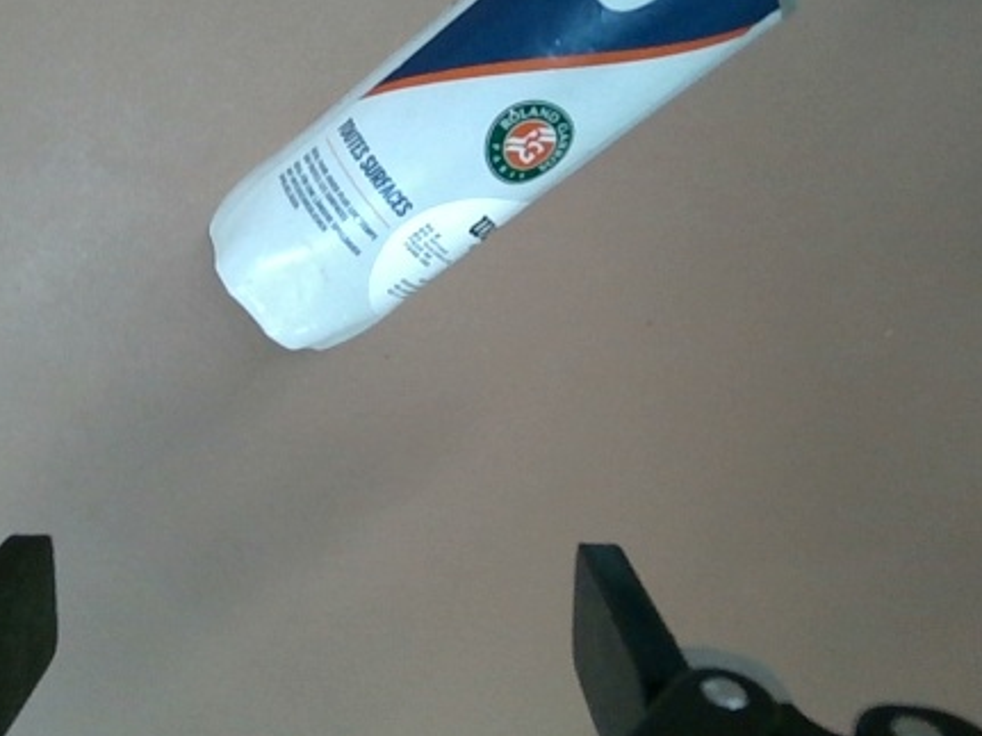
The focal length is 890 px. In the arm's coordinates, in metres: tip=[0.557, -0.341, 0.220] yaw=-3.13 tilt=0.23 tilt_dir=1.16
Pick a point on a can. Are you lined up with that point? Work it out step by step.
Can: pixel (497, 131)
Going straight down, the gripper lands at: (384, 304)
Gap right in the image ~ 0.038 m
Gap up in the image ~ 0.064 m
Image right, in the arm's axes = (cos(yaw), sin(yaw)) = (cos(-3.13), sin(-3.13)) = (-1.000, -0.012)
Image up, in the arm's axes = (-sin(yaw), cos(yaw)) = (0.012, -1.000)
Move = gap right * image right + gap up * image up = 0.038 * (-1.000, -0.012) + 0.064 * (0.012, -1.000) = (-0.037, -0.064) m
Goal = tip + move = (0.557, -0.341) + (-0.037, -0.064) = (0.520, -0.405) m
Distance to move = sqrt((-0.037)**2 + (-0.064)**2) = 0.074 m
Lined up (within 0.02 m)? 0.074 >= 0.02, so no
